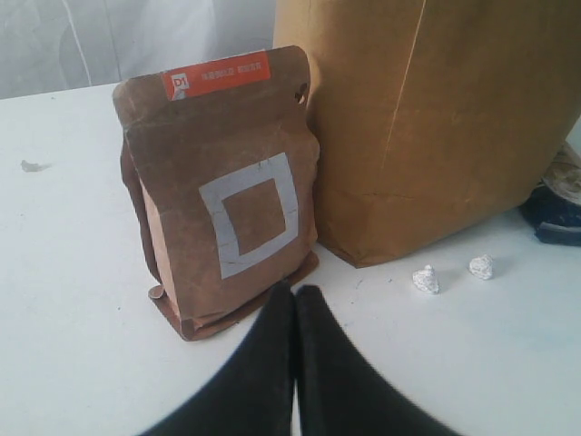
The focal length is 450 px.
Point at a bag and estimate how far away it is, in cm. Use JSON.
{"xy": [221, 152], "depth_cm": 24.8}
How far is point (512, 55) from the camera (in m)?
0.254
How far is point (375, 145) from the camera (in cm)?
28.8
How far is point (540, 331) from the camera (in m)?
0.303
